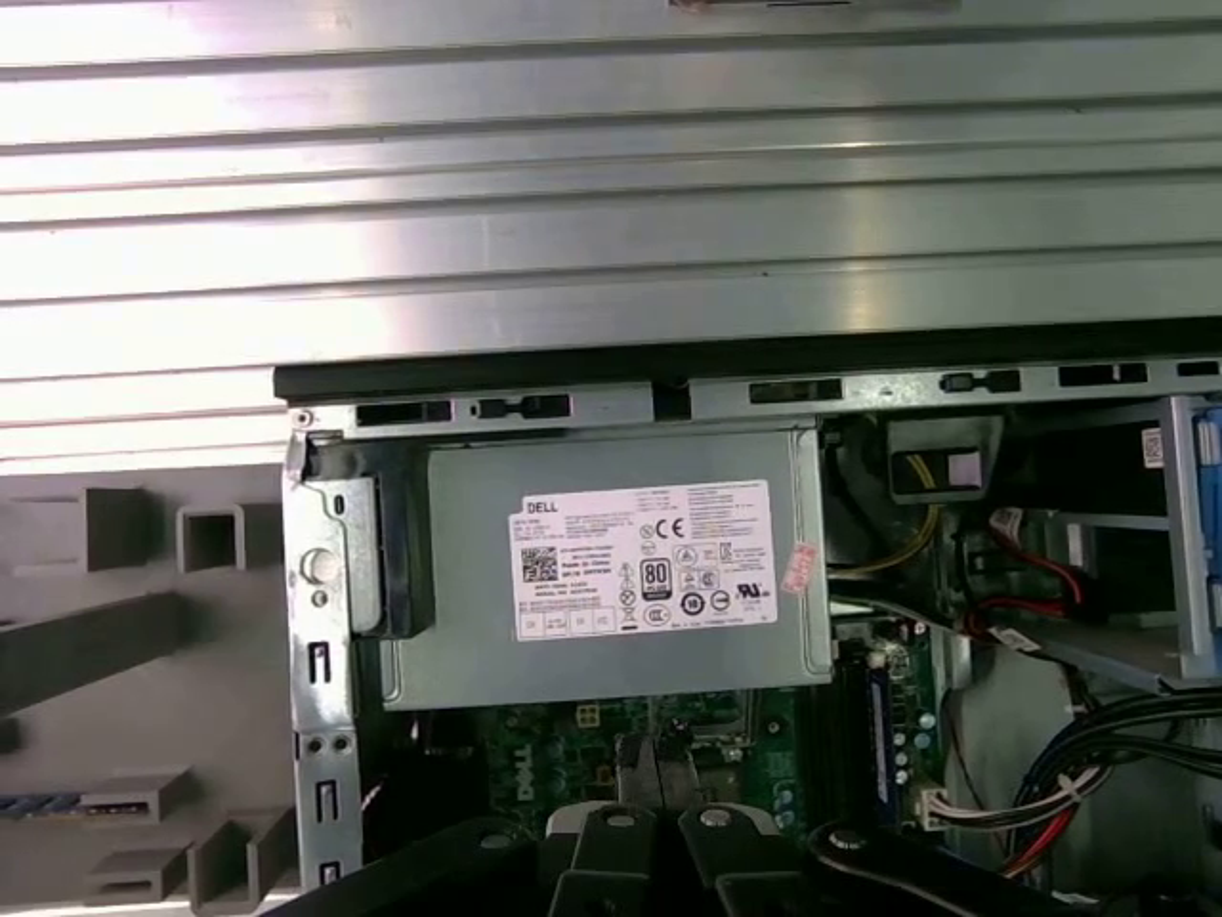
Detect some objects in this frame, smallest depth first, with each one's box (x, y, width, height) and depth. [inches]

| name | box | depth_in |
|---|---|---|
| black cable bundle | [1008, 688, 214, 185] | 12.3 |
| red cable | [1002, 806, 75, 71] | 12.5 |
| green motherboard | [863, 623, 82, 204] | 14.1 |
| green motherboard | [479, 690, 327, 149] | 14.2 |

